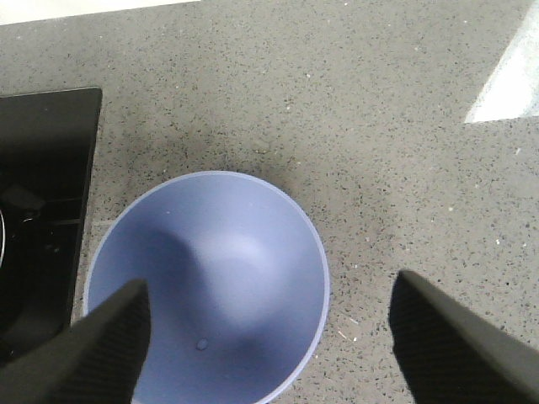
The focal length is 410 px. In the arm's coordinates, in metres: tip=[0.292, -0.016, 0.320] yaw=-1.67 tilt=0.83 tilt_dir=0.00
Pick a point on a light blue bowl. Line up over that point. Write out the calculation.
Light blue bowl: pixel (229, 256)
Going straight down, the gripper lands at: (302, 352)
Offset right in the picture: about -0.055 m
Offset up in the picture: about 0.077 m
Picture right, in the arm's axes = (cos(yaw), sin(yaw)) = (cos(-1.67), sin(-1.67)) = (-0.099, -0.995)
Picture up, in the arm's axes = (-sin(yaw), cos(yaw)) = (0.995, -0.099)
Move = offset right * picture right + offset up * picture up = -0.055 * (-0.099, -0.995) + 0.077 * (0.995, -0.099) = (0.082, 0.047) m
Target = tip + move = (0.292, -0.016) + (0.082, 0.047) = (0.374, 0.031) m
Length of the move = sqrt(0.082^2 + 0.047^2) = 0.095 m
Lined up before the move (within 0.02 m)? 0.095 >= 0.02, so no
